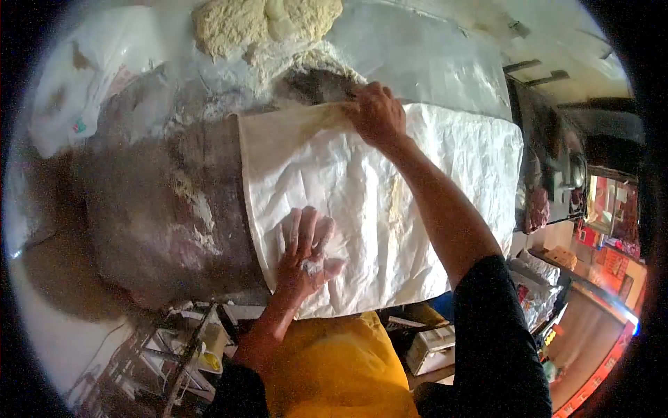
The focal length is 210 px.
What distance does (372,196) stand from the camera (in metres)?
0.417

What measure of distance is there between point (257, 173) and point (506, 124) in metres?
0.689

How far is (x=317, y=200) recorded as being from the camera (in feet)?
1.387

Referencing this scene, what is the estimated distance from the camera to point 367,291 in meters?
0.469

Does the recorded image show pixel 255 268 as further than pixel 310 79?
Yes

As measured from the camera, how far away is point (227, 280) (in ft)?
1.401

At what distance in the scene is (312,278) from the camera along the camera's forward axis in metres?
0.406

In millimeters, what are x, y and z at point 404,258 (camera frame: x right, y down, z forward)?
(169, 104, 454)

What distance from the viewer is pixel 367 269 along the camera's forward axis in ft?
1.481

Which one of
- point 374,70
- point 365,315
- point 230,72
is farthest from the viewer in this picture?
point 365,315

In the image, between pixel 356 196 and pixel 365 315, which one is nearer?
pixel 356 196

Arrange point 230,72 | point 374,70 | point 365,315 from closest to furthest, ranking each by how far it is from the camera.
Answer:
1. point 230,72
2. point 374,70
3. point 365,315

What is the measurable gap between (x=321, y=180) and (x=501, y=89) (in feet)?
2.085

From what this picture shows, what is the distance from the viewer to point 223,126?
1.222 feet

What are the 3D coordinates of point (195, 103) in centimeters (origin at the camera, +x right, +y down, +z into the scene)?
(-28.9, -23.5, 35.3)

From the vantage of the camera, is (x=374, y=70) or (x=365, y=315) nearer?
(x=374, y=70)

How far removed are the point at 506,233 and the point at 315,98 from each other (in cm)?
66.2

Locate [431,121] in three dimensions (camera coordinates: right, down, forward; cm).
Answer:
(23.0, -20.2, 41.0)

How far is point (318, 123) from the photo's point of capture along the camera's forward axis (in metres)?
0.389

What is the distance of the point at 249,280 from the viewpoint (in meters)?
0.427

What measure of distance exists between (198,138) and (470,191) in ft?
2.120

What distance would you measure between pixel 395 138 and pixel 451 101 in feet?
0.980

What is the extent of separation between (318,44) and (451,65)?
358 millimetres
